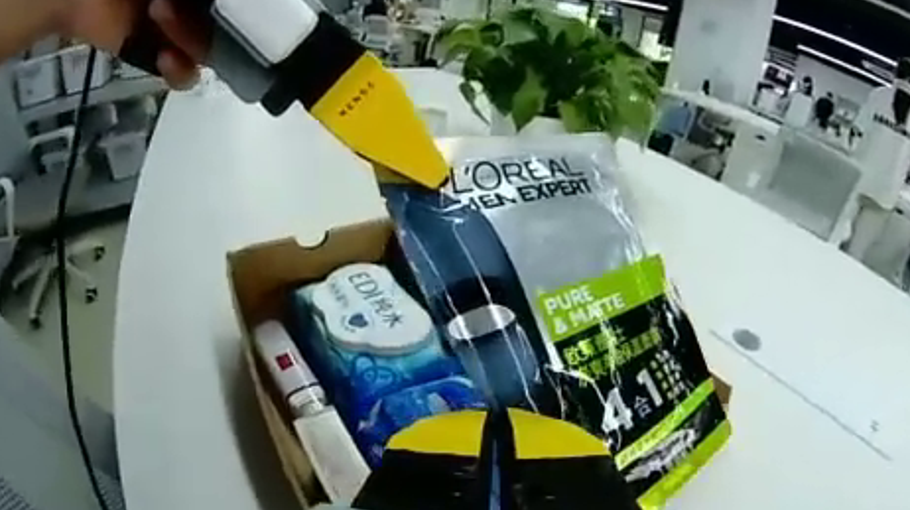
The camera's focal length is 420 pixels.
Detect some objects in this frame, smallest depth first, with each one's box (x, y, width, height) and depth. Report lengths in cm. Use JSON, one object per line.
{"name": "blue tissue pack", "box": [292, 264, 193, 203], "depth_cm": 25.9}
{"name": "cardboard box", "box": [228, 219, 166, 289], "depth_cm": 30.0}
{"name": "green potted plant", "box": [435, 8, 225, 130], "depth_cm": 57.9}
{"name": "office chair", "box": [752, 128, 111, 116], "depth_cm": 139.8}
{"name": "office chair", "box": [646, 100, 49, 56], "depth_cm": 388.0}

